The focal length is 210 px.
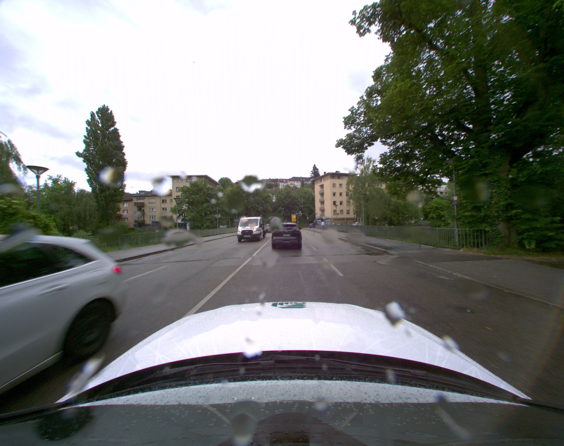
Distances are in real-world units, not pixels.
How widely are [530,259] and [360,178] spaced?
1976 inches

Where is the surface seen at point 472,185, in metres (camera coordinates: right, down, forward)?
(8.44, -1.64, 9.57)

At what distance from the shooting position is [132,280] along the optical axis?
10.5 feet

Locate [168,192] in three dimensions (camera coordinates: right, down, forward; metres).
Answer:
(-41.85, -10.32, 74.89)

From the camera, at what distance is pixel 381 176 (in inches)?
587

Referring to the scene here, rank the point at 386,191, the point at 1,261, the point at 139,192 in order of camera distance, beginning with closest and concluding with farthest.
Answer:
the point at 1,261 → the point at 386,191 → the point at 139,192

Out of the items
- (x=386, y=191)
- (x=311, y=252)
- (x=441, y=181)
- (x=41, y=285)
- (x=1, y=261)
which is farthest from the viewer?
(x=386, y=191)

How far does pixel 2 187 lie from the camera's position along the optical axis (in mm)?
11739

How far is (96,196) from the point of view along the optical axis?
56.0 metres

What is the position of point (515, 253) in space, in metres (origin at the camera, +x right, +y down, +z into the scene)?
(9.05, 1.23, 8.32)

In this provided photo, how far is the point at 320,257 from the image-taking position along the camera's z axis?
942cm

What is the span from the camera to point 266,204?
6955 cm

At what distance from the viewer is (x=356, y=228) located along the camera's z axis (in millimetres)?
24565

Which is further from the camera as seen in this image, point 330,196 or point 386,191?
point 330,196

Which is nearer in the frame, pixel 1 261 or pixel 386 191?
pixel 1 261

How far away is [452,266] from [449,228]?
443cm

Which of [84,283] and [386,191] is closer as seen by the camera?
[84,283]

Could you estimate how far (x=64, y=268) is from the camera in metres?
2.44

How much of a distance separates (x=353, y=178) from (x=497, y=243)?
171 ft

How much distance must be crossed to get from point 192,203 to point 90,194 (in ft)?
78.2

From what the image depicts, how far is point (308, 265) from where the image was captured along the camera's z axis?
7.72 metres

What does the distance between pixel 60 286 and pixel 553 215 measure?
16.1 m

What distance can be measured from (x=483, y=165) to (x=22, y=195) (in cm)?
2350
